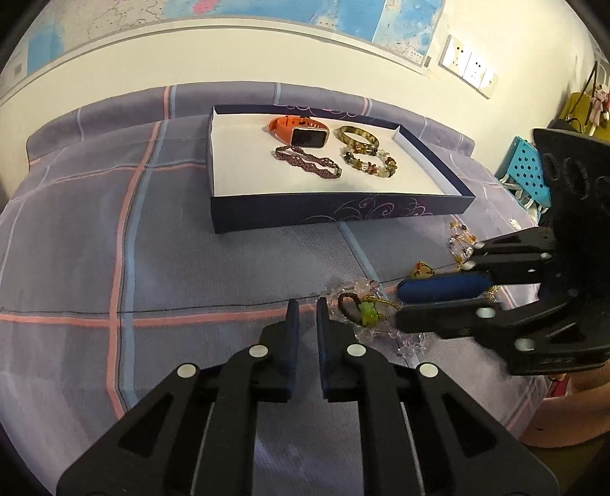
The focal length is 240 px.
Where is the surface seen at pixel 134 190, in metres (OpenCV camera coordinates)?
(-0.147, -0.048, 0.155)

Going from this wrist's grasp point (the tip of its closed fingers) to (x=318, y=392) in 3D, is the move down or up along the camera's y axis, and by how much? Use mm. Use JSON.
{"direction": "down", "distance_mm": 40}

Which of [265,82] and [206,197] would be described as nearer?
[206,197]

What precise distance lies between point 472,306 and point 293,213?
0.128 metres

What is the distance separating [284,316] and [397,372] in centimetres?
7.2

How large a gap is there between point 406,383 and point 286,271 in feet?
0.329

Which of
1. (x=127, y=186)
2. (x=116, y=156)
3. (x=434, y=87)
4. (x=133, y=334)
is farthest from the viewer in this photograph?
(x=434, y=87)

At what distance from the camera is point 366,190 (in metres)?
0.226

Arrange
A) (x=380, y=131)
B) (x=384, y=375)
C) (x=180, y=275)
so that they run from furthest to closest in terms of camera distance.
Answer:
(x=380, y=131) > (x=180, y=275) > (x=384, y=375)

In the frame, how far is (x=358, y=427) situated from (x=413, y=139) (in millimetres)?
375

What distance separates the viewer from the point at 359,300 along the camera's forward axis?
139 mm

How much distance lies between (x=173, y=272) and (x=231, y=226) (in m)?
0.050

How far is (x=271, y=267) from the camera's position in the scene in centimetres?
14.7

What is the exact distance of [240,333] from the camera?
0.115 metres

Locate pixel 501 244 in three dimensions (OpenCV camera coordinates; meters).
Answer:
(0.130, -0.001, 0.117)

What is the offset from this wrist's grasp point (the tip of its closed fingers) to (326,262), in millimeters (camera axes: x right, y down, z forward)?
(14, -24, 30)

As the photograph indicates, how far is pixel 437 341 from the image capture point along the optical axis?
0.448 ft

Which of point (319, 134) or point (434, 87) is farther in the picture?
point (434, 87)

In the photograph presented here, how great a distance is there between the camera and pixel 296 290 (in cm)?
14.1

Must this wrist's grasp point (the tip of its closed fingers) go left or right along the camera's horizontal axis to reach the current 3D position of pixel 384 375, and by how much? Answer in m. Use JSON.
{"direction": "right", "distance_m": 0.025}

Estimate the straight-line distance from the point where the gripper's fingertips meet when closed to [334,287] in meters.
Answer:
0.027

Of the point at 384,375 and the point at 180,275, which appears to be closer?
the point at 384,375

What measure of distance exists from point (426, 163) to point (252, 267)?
0.300 metres

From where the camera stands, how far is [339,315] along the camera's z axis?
133 millimetres

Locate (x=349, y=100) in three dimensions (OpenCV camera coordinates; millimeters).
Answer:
(75, -256, 351)

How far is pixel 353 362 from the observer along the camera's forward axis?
7.2 centimetres

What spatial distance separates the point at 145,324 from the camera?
10.1cm
